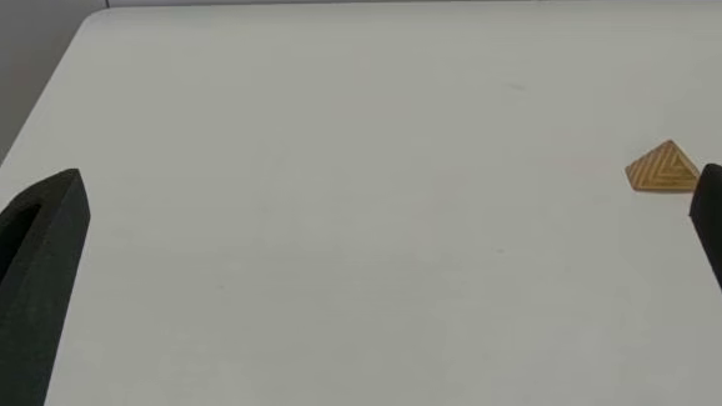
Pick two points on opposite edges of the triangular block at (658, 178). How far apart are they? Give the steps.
Real size ≈ 3.8 cm
Opposite edges: (638, 191), (690, 158)
Size in the image = √((690 − 638)² + (191 − 158)²) = 62 px
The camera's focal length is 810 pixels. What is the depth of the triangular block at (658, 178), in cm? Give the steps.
Depth = focal length × real size / size in the image = 810 × 3.8 / 62 = 49.6 cm
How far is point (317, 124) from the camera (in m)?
0.58
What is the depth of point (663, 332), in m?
0.42
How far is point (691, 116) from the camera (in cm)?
57.7
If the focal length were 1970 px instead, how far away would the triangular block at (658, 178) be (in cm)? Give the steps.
Depth = focal length × real size / size in the image = 1970 × 3.8 / 62 = 120.7 cm
